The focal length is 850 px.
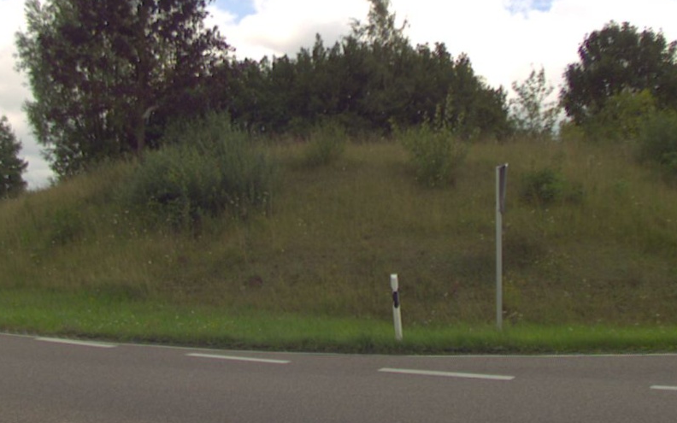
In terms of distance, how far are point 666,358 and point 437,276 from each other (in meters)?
6.42

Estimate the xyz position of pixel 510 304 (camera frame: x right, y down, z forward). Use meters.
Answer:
(3.15, 1.68, 16.36)

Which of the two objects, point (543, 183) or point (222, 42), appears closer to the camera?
point (543, 183)

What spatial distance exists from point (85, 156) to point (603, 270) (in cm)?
2175

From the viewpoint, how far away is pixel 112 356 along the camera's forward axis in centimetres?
1116

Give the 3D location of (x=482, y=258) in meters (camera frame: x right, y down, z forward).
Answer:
(2.97, 0.97, 18.40)

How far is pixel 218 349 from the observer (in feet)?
40.9

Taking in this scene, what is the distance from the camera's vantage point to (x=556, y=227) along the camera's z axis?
19.8m

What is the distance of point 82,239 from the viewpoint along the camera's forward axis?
69.5 feet

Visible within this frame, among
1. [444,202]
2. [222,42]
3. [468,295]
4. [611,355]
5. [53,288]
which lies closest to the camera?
[611,355]

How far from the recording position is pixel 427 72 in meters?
33.3

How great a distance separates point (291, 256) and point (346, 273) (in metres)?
1.42

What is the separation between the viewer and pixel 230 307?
667 inches

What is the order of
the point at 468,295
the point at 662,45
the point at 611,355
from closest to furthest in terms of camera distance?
1. the point at 611,355
2. the point at 468,295
3. the point at 662,45

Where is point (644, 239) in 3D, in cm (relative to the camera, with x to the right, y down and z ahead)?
(671, 61, 1990)

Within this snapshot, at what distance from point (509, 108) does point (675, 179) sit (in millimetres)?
12229

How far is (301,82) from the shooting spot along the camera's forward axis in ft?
106

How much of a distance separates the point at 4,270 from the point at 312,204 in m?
8.13

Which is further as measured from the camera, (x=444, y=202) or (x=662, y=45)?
(x=662, y=45)

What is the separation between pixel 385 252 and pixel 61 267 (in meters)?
7.88

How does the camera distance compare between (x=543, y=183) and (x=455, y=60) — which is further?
(x=455, y=60)

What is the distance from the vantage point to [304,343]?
1272cm

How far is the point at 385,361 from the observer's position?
11438 mm
